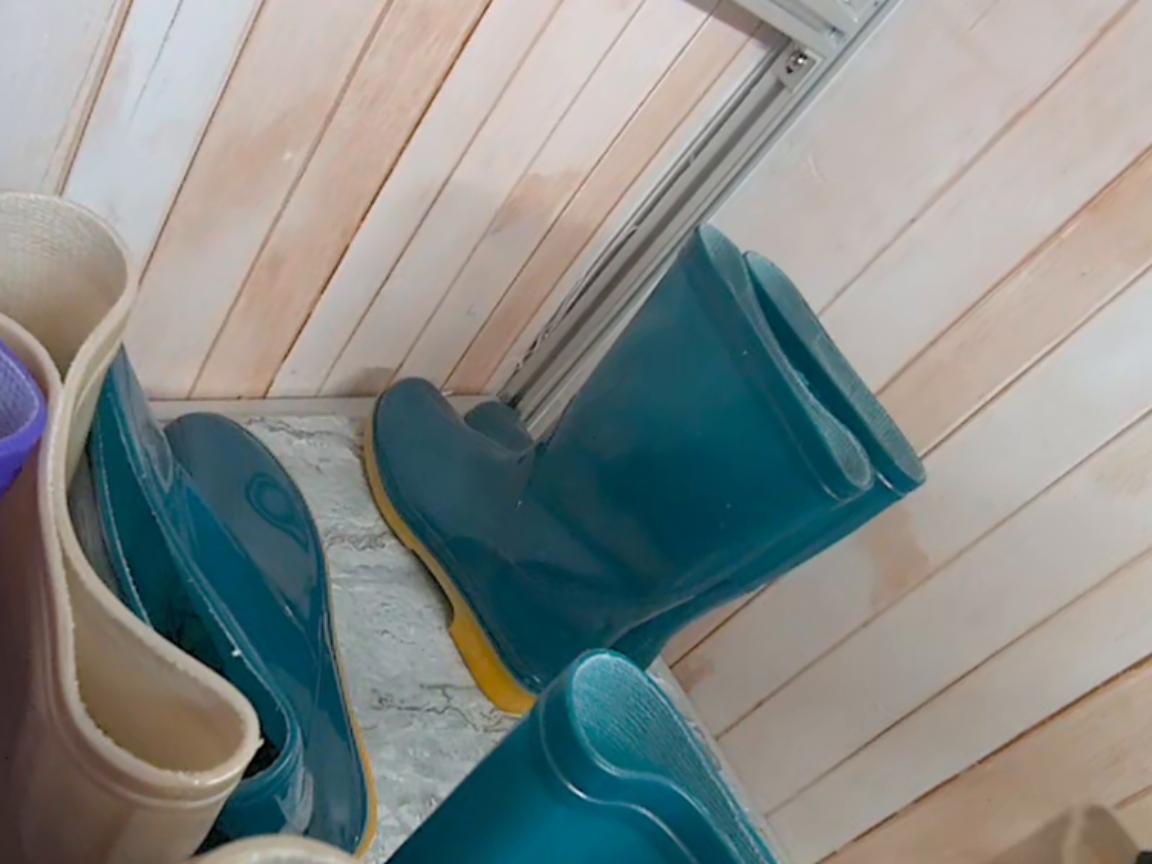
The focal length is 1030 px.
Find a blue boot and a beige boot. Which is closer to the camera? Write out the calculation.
Blue boot: at (722, 454), depth ≈ 54.1 cm
Beige boot: at (58, 746), depth ≈ 21.0 cm
Compare the depths: 21.0 < 54.1
Answer: beige boot
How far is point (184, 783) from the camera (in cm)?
20.0
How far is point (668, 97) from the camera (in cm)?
71.9
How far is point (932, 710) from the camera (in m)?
0.760
